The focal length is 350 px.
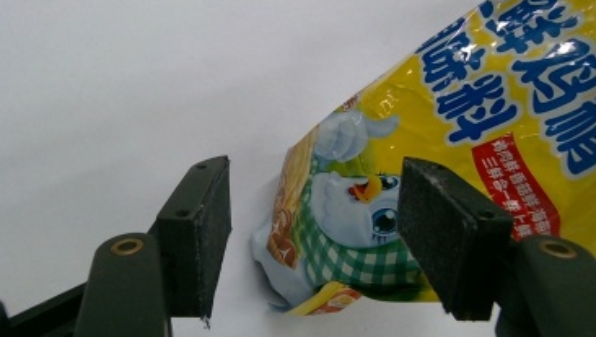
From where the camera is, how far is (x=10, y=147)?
6.48 inches

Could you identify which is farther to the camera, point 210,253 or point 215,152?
point 215,152

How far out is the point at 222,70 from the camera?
0.815 ft

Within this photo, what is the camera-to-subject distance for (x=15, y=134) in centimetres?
16.8

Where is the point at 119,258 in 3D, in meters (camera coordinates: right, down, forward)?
(-0.034, 0.017, 0.065)

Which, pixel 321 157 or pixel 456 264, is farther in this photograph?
pixel 321 157

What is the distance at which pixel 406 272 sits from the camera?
104 millimetres

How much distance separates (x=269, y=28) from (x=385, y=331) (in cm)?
24.0

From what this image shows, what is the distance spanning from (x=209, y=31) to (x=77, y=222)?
0.551 feet

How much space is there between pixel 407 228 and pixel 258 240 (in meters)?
0.09

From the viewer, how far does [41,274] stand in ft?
0.47

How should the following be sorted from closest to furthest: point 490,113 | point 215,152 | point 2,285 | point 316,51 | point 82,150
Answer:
point 490,113 → point 2,285 → point 82,150 → point 215,152 → point 316,51

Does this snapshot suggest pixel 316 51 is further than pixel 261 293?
Yes

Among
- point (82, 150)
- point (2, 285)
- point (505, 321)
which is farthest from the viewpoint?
point (82, 150)

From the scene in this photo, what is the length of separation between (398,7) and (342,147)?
32.9cm

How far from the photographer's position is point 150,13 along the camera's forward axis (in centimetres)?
24.8

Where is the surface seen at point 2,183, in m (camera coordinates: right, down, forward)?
(-0.136, 0.007, 0.155)

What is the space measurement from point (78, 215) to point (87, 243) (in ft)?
0.05

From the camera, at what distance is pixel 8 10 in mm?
203

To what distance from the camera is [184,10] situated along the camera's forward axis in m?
0.26

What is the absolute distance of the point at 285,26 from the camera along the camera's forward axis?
11.95 inches

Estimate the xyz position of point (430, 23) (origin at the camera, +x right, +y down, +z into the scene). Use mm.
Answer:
(150, -165, 413)
